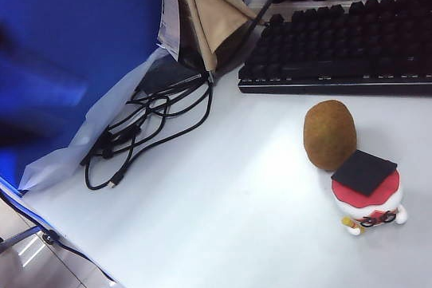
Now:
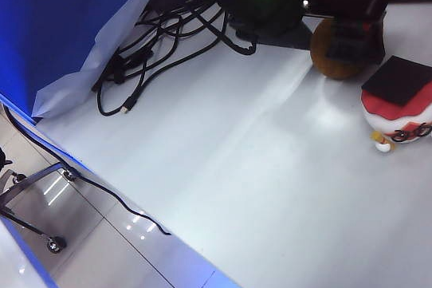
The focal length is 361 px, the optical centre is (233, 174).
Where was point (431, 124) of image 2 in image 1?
[395, 212]
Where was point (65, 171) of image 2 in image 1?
[44, 234]
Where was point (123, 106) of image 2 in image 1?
[110, 181]
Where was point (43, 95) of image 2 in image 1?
[31, 169]
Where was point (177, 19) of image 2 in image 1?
[165, 100]
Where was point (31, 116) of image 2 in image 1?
[18, 188]
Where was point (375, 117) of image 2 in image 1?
[345, 205]
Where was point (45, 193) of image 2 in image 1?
[21, 257]
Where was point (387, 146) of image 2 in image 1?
[357, 230]
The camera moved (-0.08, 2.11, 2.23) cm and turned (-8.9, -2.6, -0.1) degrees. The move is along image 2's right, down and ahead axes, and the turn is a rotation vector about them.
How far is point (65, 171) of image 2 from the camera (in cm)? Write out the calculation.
In image 1: (44, 234)
Lens distortion: small
With the camera's turn undone = (44, 234) rotated by (8.9, 2.6, 0.1) degrees = (67, 176)
Disparity in y = 176 - 171 = 5 px, too small to triangulate
Depth by eye ≈ 182.0 cm
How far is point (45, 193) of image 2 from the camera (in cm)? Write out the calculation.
In image 1: (21, 257)
Lens distortion: small
With the camera's turn undone = (21, 257) rotated by (8.9, 2.6, 0.1) degrees = (47, 198)
Disparity in y = 198 - 193 = 5 px, too small to triangulate
Depth by eye ≈ 183.5 cm
